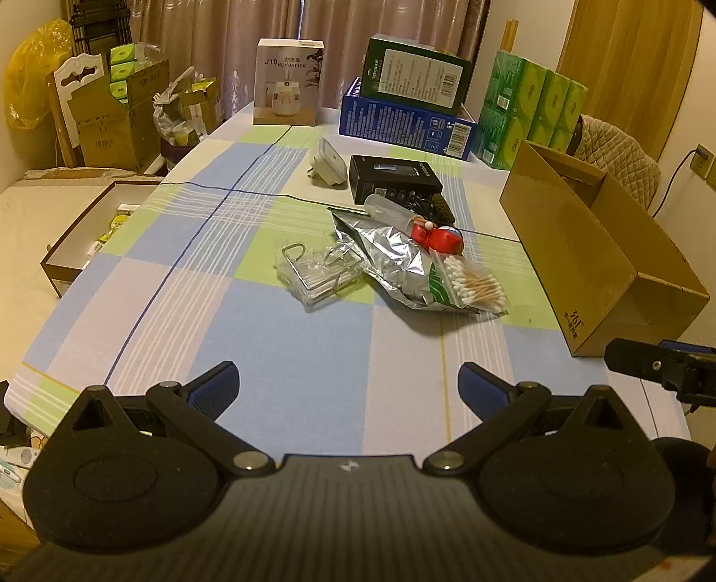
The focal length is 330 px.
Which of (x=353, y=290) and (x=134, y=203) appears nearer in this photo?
(x=353, y=290)

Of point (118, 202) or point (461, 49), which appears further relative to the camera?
point (461, 49)

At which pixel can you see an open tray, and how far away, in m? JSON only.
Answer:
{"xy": [90, 228], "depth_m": 0.644}

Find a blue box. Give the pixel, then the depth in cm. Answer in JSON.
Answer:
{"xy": [405, 117], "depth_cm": 60.3}

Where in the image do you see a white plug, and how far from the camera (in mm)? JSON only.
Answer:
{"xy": [329, 163], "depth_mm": 457}

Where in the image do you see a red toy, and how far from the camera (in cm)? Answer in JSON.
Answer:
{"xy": [441, 237], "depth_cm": 37.2}

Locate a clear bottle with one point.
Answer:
(389, 210)

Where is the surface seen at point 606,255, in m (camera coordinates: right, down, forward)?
(0.268, -0.029, 0.271)

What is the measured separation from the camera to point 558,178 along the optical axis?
361 mm

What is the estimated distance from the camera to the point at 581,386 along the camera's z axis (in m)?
0.29

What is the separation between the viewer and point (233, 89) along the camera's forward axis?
143.8 centimetres

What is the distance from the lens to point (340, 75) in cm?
139.2

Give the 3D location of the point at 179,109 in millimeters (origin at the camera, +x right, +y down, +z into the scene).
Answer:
(-630, -647, 1005)

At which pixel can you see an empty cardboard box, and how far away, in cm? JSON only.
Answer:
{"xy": [595, 250], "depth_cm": 29.0}

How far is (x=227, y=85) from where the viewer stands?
1.42m

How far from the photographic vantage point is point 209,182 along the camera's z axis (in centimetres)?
46.0

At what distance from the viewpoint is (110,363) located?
0.24 meters

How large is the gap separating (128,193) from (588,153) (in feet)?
4.13

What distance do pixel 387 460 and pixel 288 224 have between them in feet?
1.24

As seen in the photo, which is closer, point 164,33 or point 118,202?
point 118,202

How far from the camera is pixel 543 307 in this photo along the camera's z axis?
14.54 inches

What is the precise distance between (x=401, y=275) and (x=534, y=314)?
0.18 m

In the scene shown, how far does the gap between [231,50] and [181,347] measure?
1.66 meters
